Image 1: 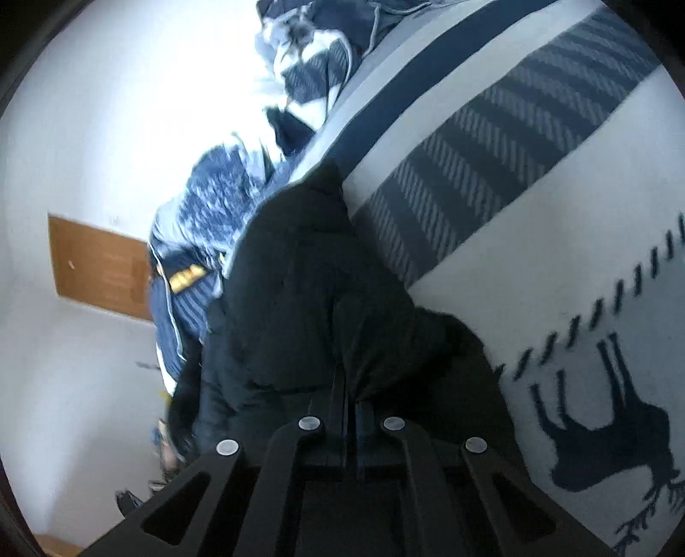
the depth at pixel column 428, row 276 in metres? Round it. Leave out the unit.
0.15
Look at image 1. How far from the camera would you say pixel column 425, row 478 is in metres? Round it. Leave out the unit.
0.05
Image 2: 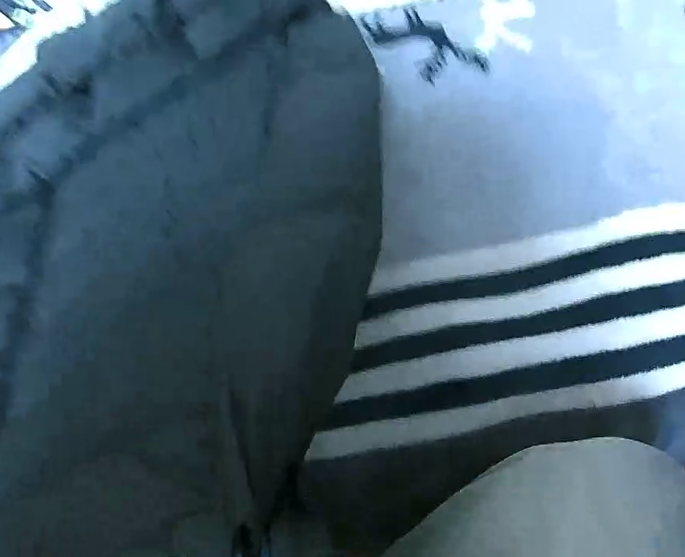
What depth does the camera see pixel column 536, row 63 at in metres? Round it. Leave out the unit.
0.28
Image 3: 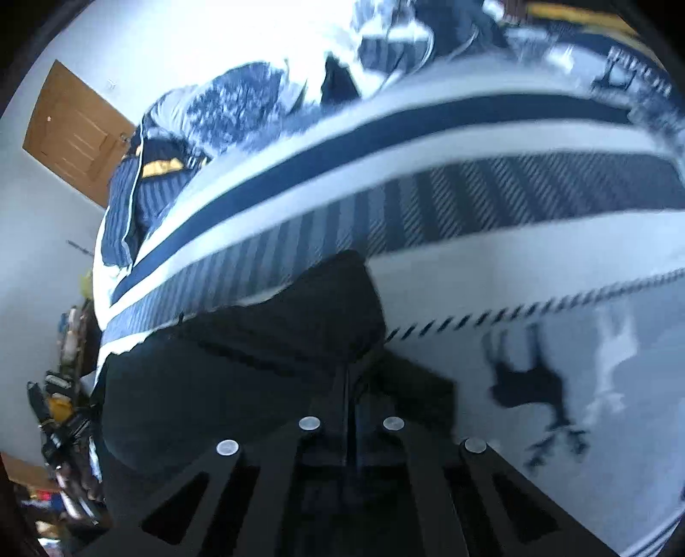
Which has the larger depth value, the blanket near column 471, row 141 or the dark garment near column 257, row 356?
blanket
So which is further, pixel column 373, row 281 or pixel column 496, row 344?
pixel column 373, row 281
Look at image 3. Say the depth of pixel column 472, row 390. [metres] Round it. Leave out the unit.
0.15
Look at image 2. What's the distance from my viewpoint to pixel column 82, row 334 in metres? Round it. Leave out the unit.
0.24
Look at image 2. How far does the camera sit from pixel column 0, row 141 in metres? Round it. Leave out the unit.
0.30
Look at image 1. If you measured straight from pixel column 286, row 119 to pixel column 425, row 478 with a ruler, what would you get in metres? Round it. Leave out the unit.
0.56
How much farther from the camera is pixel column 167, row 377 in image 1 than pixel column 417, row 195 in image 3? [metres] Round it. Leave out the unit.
0.75
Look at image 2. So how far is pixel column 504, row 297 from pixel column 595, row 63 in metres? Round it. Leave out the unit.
0.19
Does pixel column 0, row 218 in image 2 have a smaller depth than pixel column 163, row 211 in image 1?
yes
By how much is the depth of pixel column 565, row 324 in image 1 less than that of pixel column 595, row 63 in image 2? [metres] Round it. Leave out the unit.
0.19
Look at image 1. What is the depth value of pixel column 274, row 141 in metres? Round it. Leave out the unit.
0.45
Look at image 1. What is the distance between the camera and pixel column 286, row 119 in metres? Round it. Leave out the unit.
0.41
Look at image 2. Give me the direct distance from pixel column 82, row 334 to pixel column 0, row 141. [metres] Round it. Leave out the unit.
0.20
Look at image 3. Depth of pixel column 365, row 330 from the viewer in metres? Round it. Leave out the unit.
0.18
